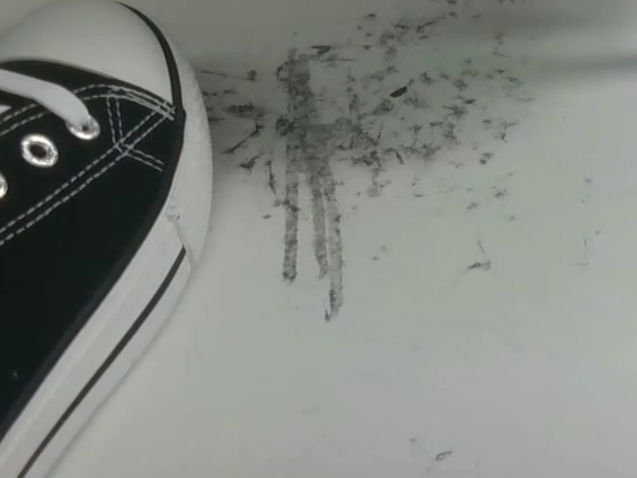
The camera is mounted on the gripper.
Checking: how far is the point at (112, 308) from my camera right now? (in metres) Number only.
0.333
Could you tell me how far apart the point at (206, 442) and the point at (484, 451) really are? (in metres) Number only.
0.087
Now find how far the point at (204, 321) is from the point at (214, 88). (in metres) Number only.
0.139
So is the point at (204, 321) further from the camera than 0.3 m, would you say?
yes
